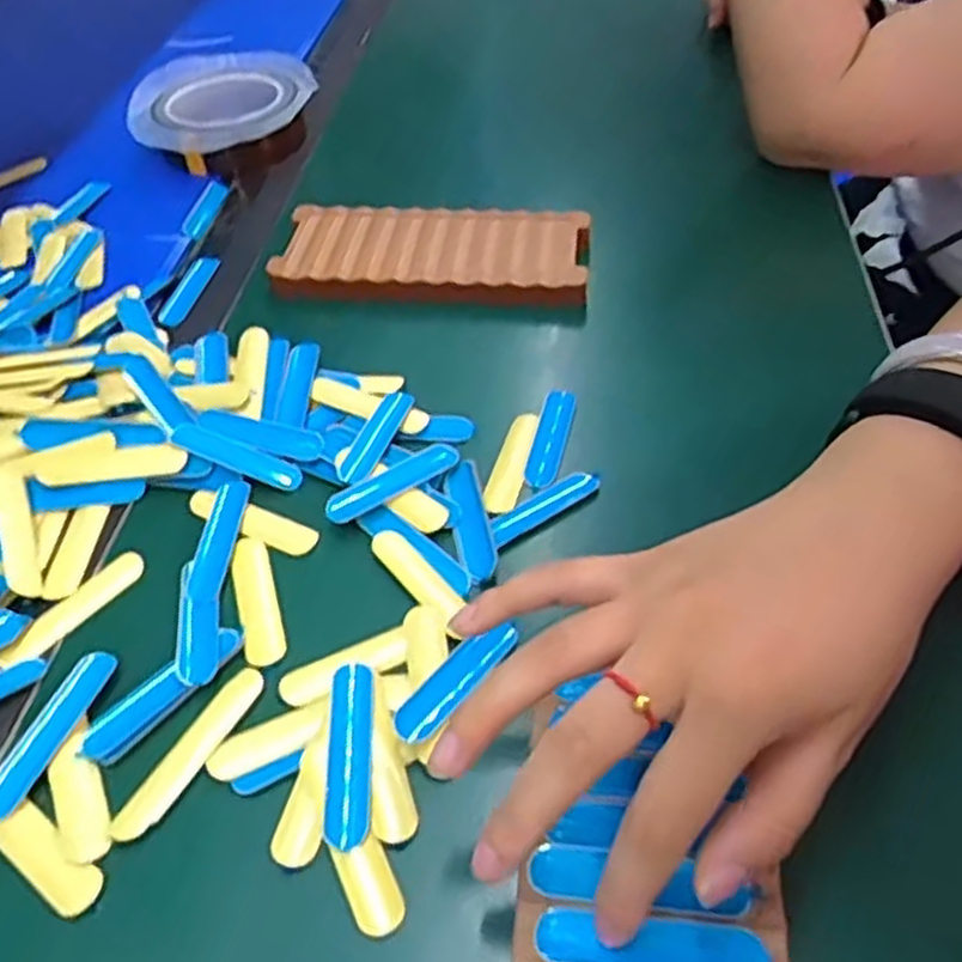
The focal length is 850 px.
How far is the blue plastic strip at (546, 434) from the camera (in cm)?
39.1
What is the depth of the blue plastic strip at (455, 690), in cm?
28.7
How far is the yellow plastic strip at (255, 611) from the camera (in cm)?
33.4
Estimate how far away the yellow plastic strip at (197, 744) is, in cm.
28.9
